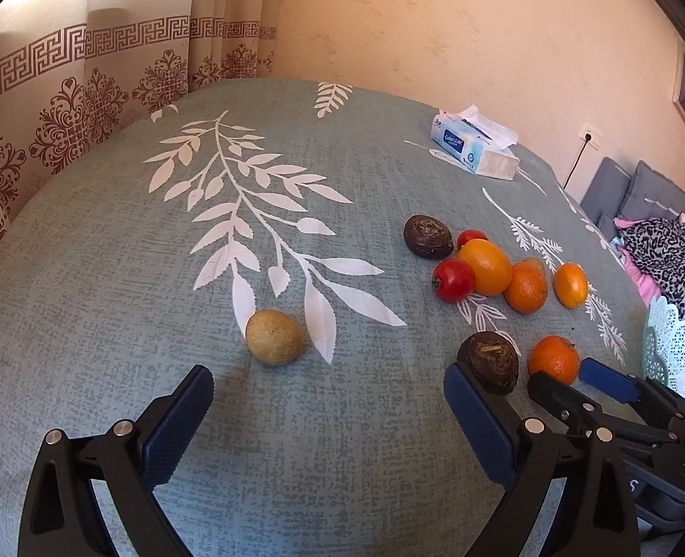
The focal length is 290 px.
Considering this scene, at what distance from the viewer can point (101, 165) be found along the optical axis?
0.207m

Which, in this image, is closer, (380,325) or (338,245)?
(380,325)

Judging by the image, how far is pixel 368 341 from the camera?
0.512 feet

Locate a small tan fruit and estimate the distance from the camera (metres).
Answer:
[274, 336], 0.121 metres

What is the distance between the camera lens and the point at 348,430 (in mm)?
118

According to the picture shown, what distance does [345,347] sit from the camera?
0.495ft

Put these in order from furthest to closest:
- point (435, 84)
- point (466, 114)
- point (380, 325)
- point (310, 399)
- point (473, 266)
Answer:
point (435, 84) > point (466, 114) > point (473, 266) > point (380, 325) > point (310, 399)

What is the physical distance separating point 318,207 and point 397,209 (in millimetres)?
72

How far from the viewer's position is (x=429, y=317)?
17.5 centimetres

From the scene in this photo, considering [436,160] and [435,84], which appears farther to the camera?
[435,84]

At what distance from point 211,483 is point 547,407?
0.175 meters

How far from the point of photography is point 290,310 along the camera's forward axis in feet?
0.522

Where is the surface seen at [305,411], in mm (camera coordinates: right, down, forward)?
(-16, 60, 121)

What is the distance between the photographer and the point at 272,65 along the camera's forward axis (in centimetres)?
88.2

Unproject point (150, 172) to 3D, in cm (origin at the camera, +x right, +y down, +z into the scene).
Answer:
(-18.1, -10.3, 21.5)

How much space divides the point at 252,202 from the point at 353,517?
8.67 inches

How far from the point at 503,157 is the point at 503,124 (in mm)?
965

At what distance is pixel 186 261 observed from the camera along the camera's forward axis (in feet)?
0.544
